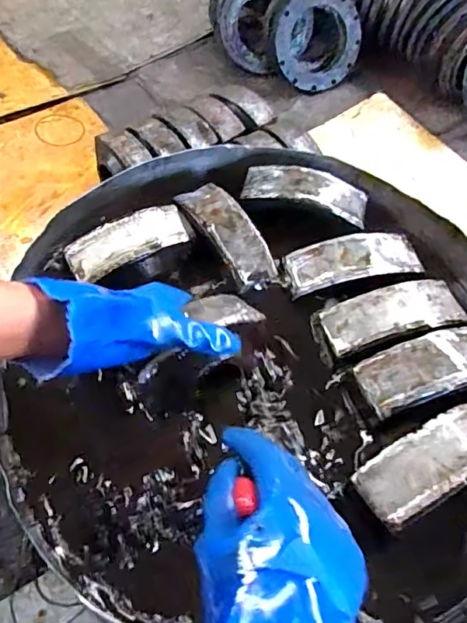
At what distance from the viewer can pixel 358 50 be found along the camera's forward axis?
1384 millimetres

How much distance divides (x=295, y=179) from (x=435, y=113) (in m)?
0.93

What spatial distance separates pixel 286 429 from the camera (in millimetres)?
571

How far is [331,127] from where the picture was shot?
1.34 meters

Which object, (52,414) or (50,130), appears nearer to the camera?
(52,414)

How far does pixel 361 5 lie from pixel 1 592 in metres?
1.54

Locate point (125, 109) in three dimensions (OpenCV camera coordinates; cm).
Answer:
(-29.6, -55.3, 134.3)

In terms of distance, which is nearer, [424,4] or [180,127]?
[180,127]

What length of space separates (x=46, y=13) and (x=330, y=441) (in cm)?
154.8

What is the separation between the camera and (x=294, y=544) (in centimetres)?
30.5

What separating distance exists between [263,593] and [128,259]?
0.39 meters

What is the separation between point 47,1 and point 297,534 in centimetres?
175.3

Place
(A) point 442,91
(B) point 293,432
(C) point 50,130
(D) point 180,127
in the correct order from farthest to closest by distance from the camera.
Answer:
(A) point 442,91, (C) point 50,130, (D) point 180,127, (B) point 293,432

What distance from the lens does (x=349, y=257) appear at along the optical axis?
0.62 m

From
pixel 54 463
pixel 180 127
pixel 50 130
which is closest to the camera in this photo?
pixel 54 463

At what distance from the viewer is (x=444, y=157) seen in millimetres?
1335

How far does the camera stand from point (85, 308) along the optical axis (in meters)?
0.41

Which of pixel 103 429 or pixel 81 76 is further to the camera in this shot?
pixel 81 76

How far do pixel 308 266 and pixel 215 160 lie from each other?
20.2 centimetres

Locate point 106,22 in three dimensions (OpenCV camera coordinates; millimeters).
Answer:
(-389, -885, 1477)

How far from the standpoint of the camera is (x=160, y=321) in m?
0.51

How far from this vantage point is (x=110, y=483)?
51.7cm

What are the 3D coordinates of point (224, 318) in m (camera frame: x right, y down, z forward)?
(-0.013, 0.007, 0.560)
